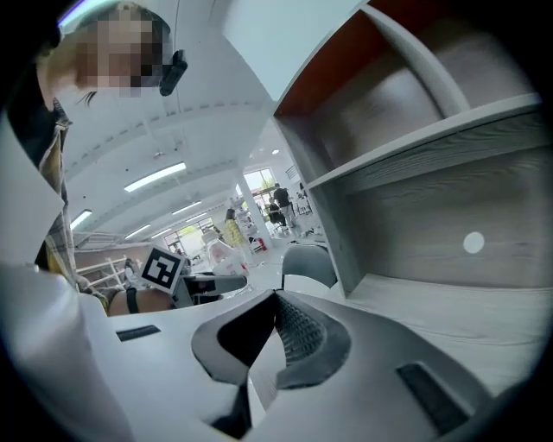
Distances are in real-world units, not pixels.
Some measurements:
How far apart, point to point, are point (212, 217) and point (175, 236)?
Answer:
164 centimeters
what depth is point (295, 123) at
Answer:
31 centimeters
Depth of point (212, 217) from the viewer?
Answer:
452 centimeters
